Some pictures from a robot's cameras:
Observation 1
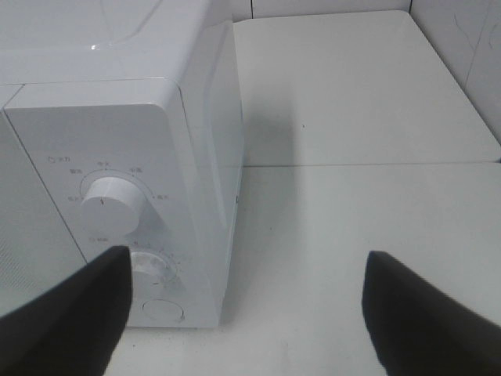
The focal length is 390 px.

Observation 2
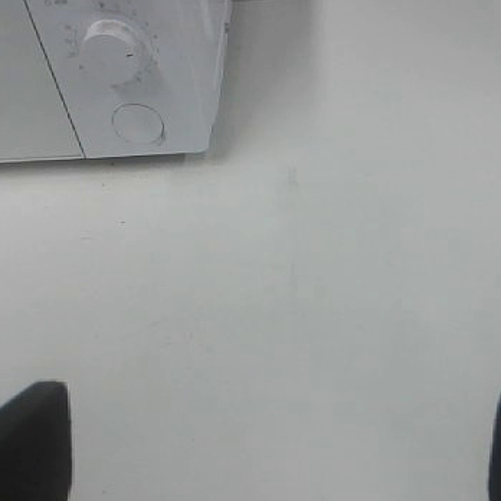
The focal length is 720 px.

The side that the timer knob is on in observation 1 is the left.
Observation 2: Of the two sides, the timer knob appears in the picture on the left.
